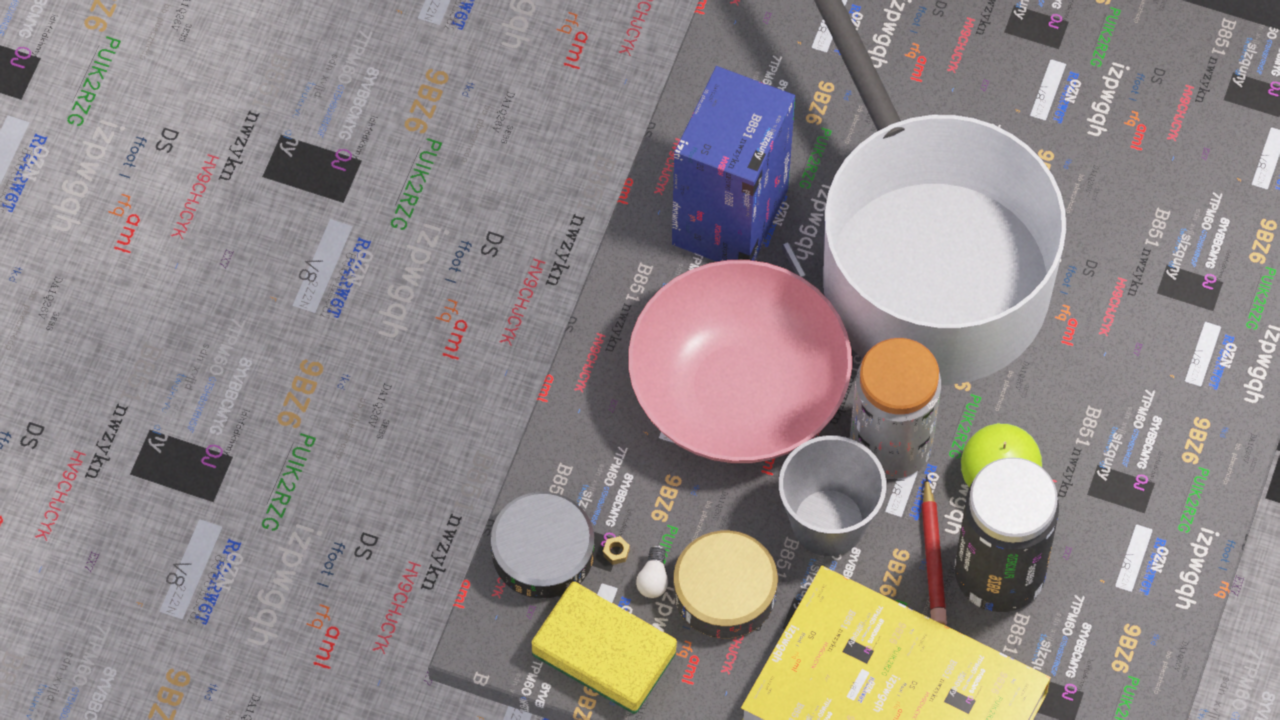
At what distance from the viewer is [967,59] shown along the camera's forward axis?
4.14m

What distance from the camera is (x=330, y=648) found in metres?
4.75

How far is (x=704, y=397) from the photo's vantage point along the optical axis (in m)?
3.99

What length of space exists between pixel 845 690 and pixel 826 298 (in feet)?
1.14

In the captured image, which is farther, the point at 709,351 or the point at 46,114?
the point at 46,114

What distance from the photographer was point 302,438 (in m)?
4.85

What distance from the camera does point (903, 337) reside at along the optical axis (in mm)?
3926

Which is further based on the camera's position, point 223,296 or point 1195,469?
point 223,296

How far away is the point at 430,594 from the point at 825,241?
3.153ft

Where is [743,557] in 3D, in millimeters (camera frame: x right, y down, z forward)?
(85, 162, 3888)

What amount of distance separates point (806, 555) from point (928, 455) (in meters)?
0.13

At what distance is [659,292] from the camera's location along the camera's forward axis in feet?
13.04

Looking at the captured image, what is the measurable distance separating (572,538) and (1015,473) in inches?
14.76

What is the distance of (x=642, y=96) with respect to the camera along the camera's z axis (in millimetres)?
5029

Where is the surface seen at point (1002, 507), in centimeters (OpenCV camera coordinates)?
(28.9, 11.8, 377.8)

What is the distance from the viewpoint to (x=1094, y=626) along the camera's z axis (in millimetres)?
3900
